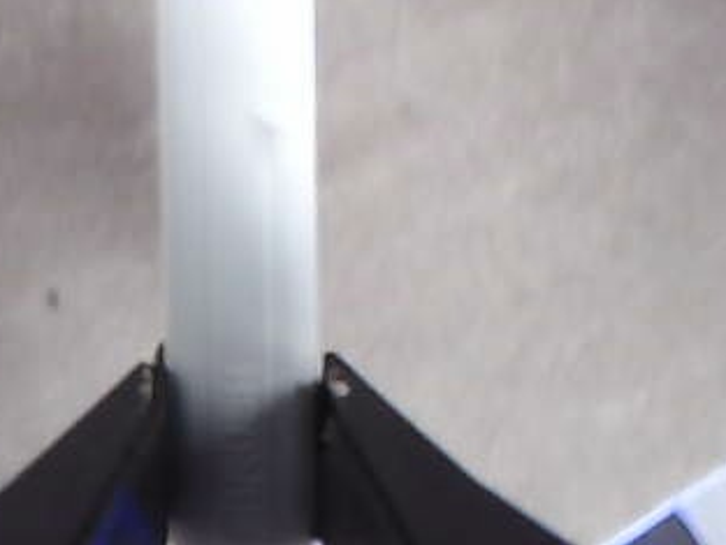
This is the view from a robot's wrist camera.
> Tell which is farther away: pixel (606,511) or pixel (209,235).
pixel (606,511)
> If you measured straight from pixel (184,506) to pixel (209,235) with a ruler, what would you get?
1.2 inches
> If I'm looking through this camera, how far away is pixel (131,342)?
13.0 inches
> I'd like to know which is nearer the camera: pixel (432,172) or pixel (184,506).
pixel (184,506)
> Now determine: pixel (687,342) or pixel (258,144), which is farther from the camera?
pixel (687,342)
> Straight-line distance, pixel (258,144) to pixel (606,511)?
10.6 inches
